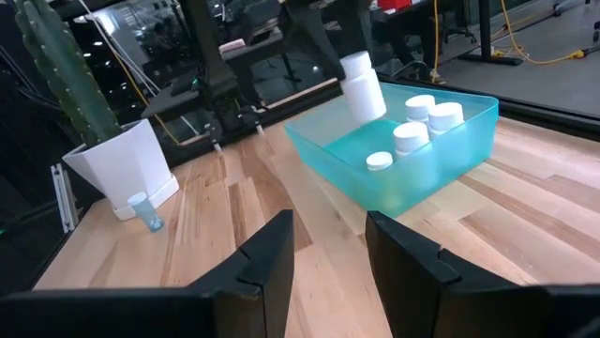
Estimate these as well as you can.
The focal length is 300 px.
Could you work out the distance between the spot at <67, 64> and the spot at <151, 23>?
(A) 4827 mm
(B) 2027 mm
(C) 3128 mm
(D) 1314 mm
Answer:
(C) 3128 mm
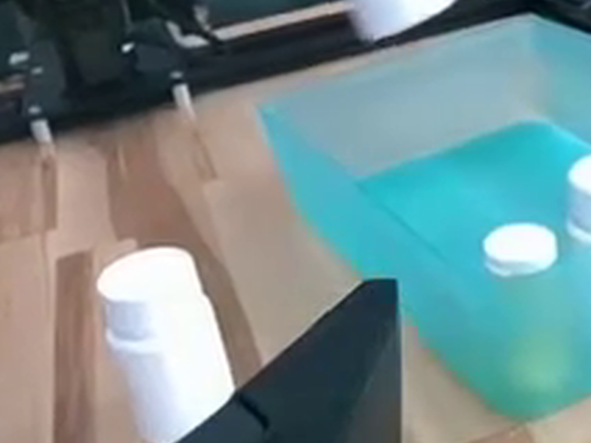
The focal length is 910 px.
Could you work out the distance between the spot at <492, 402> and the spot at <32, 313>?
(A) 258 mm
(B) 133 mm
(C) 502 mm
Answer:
(A) 258 mm
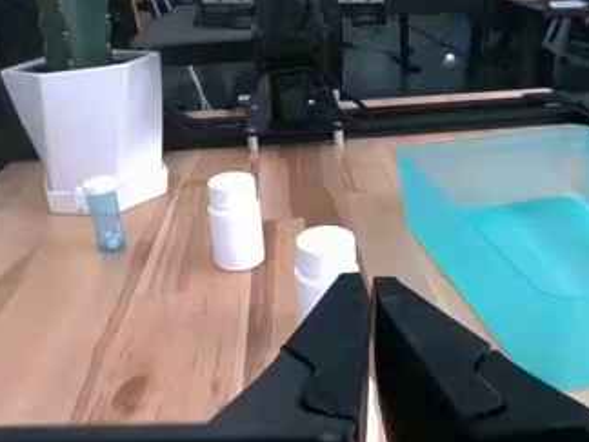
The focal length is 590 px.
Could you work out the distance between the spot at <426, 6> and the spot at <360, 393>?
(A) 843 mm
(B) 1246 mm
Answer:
(B) 1246 mm
